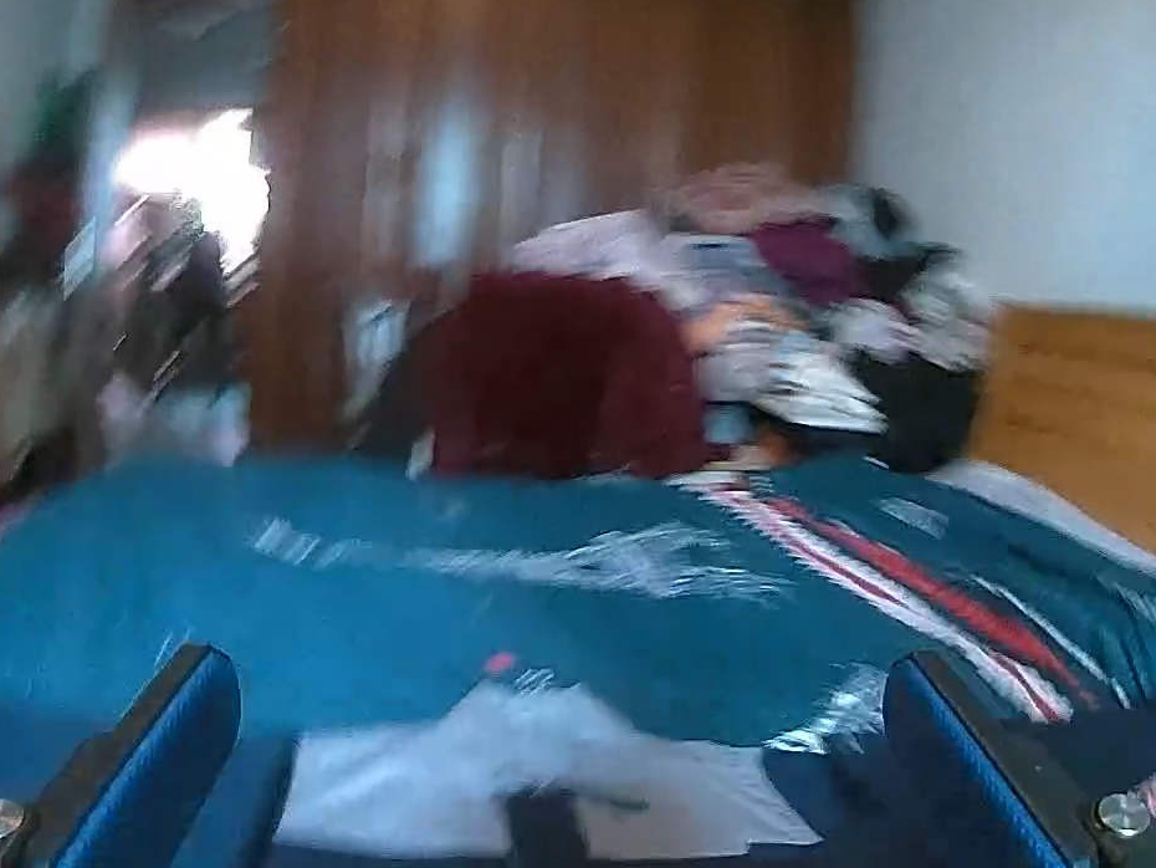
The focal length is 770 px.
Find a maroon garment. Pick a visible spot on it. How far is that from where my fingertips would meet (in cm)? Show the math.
Where the fingertips would meet: at (567, 634), depth ≈ 13.1 cm
Maroon garment: at (553, 376), depth ≈ 184.6 cm
Ahead = object depth − fingertip depth = 184.6 − 13.1 = 171.5 cm
Right of the fingertips ≈ -3.6 cm
Down from the fingertips ≈ -17.7 cm
Distance = √(ahead² + right² + down²) = √(171.5² + (-3.6)² + (-17.7)²) = 172.4 cm
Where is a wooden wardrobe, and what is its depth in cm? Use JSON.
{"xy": [484, 67], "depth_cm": 219.4}
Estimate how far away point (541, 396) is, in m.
1.855
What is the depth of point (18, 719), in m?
0.559
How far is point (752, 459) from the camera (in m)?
1.870
